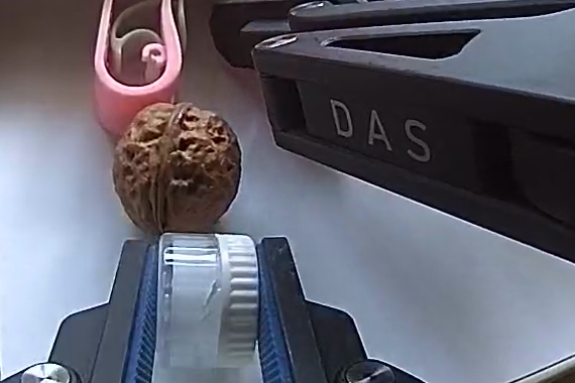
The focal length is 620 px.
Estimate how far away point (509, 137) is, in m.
0.062
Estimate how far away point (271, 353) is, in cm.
9.0
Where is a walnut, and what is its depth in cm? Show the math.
Location: (177, 159)
Edge pixels: (113, 168), (240, 168)
Span in the image = 240 - 113 = 127 px
Real span: about 2.7 cm
Depth = focal length * real span / span in the image = 620 * 2.7 / 127 = 13.2 cm
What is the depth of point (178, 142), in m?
0.130
